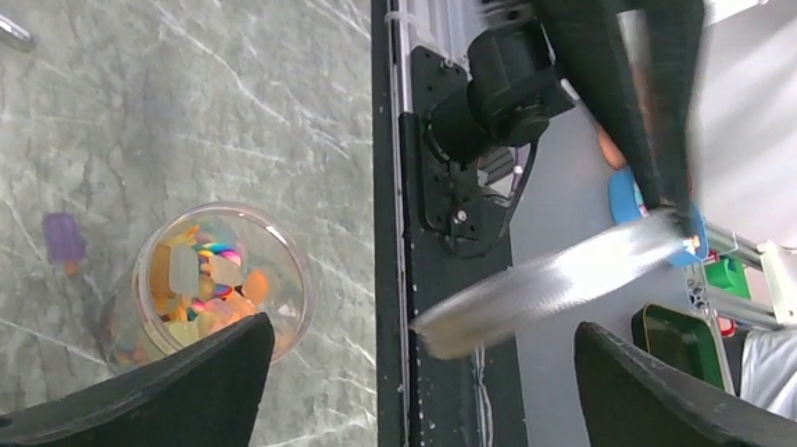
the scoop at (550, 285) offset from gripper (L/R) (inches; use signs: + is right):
1.3
